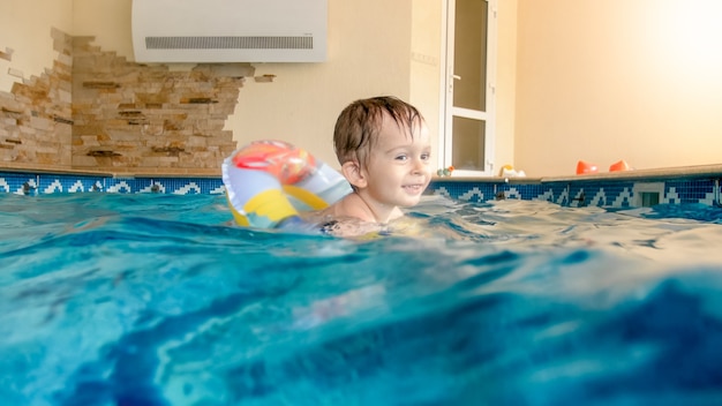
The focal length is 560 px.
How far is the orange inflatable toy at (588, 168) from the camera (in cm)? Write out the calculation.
Edge pixels: (576, 167), (597, 167)
Physical size: about 25.4 cm
Size in the image = 597 - 576 = 21 px
Depth = focal length * physical size / size in the image = 560 * 25.4 / 21 = 677.3 cm
